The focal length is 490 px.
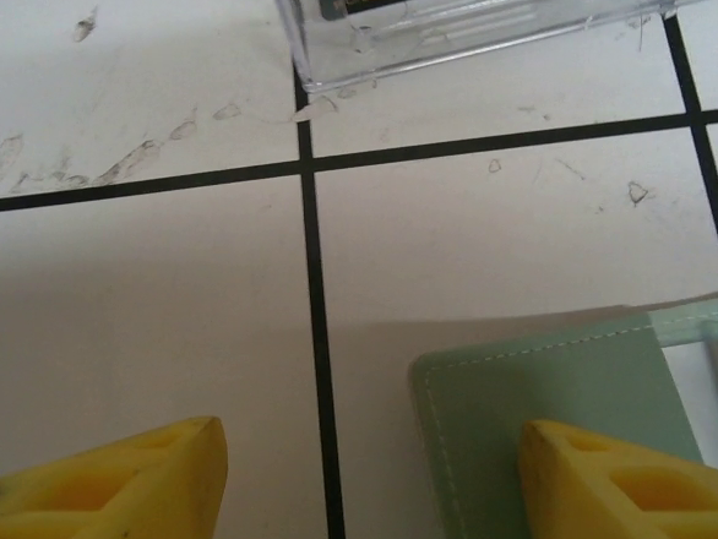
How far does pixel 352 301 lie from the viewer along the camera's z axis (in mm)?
119

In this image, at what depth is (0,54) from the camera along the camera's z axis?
0.14m

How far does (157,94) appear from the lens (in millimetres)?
135

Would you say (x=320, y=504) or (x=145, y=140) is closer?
(x=320, y=504)

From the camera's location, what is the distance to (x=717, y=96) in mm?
121

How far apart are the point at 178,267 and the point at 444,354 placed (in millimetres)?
70

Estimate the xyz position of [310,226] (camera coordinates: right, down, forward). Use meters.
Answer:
(-0.012, -0.011, 0.124)

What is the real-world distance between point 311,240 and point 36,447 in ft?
0.28

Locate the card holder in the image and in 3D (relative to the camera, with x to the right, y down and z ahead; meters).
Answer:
(527, 398), at (0.034, 0.026, 0.098)

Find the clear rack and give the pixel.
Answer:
[466, 25]

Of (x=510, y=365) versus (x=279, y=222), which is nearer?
(x=510, y=365)

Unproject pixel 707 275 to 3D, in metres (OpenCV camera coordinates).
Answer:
(0.083, 0.001, 0.113)

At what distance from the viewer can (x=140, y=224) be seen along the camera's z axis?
12.8 cm

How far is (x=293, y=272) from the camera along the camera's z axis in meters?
0.12

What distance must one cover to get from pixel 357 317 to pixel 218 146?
60 millimetres

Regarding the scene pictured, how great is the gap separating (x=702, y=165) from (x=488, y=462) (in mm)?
90

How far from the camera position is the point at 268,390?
0.385 feet

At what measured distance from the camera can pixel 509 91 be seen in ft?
0.41
